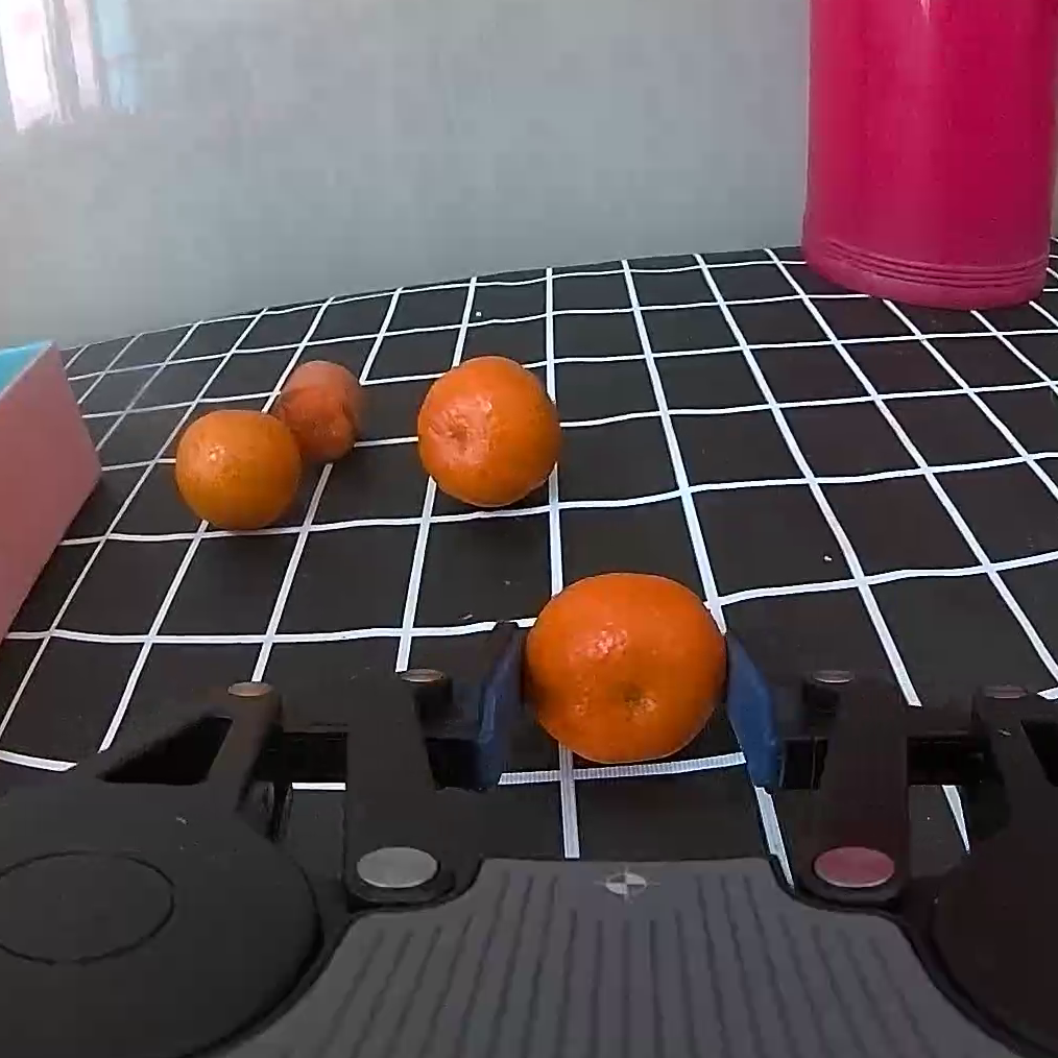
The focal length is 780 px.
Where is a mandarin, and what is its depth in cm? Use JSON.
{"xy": [625, 667], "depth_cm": 12.6}
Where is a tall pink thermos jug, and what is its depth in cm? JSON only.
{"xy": [941, 18], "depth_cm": 28.0}
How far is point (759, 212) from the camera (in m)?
0.428
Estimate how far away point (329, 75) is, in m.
0.360
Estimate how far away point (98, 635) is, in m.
0.185
